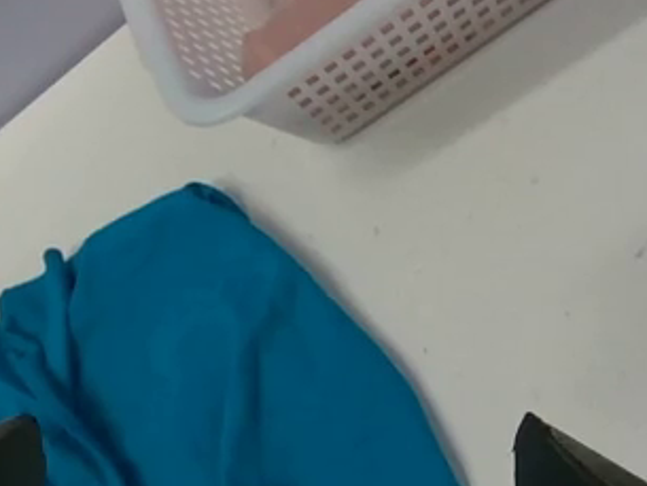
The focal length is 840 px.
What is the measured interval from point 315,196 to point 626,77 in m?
0.173

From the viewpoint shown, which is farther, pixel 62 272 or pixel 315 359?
pixel 62 272

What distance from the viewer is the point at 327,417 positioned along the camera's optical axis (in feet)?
1.351

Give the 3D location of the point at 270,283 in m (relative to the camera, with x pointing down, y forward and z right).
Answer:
(0.023, 0.456, -0.029)

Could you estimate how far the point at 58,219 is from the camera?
0.587 metres

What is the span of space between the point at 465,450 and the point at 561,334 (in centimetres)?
6.9

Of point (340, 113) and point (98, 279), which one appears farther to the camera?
point (98, 279)

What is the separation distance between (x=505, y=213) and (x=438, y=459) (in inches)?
4.96

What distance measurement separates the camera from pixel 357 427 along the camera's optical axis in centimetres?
40.2

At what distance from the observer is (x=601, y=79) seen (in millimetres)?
421

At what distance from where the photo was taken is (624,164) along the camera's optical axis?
397 millimetres

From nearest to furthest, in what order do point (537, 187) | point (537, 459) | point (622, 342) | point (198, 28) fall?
point (537, 459) < point (622, 342) < point (537, 187) < point (198, 28)

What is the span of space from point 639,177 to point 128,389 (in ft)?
0.976

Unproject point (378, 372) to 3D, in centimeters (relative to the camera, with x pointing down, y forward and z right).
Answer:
(6.4, 40.7, 2.7)

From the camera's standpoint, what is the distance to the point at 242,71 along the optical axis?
0.445 metres

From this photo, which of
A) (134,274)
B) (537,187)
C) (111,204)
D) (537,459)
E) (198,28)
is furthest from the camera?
(111,204)

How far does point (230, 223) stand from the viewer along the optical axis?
1.576 feet

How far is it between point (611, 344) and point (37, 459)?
28.5 centimetres

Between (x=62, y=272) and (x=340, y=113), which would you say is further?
(x=62, y=272)

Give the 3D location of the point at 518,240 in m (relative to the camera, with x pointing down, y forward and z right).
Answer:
(0.000, 0.408, 0.094)

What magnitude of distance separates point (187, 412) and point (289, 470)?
7.2 centimetres

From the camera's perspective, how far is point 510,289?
1.312 feet

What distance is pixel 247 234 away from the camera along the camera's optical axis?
18.59 inches
